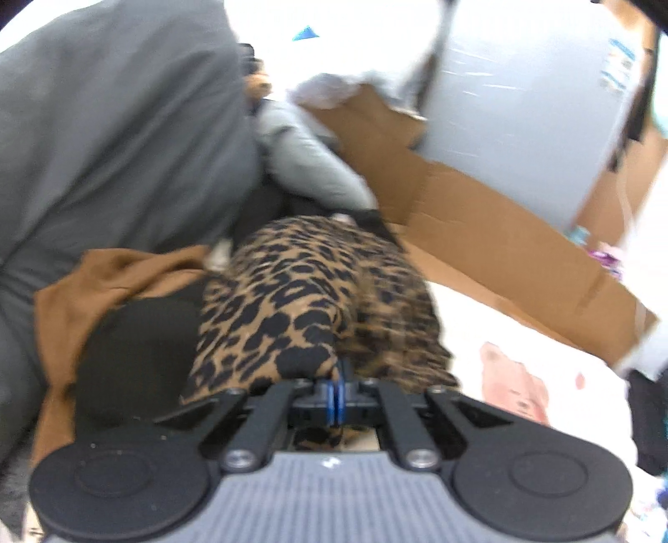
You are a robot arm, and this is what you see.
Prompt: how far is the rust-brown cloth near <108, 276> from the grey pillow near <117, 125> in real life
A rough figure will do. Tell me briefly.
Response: About 16 cm.

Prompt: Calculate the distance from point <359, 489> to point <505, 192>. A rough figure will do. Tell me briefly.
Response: Roughly 75 cm in a straight line.

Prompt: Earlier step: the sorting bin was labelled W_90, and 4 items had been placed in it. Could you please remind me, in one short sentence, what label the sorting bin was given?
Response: The sorting bin was labelled W_90.

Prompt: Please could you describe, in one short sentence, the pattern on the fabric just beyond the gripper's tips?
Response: It has a leopard print of dark spots on a tan background.

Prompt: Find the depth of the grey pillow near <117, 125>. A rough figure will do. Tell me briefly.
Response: It's 22 cm away.

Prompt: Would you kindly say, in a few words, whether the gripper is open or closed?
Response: It looks closed.

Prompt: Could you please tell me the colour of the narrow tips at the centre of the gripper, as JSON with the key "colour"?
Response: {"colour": "blue"}

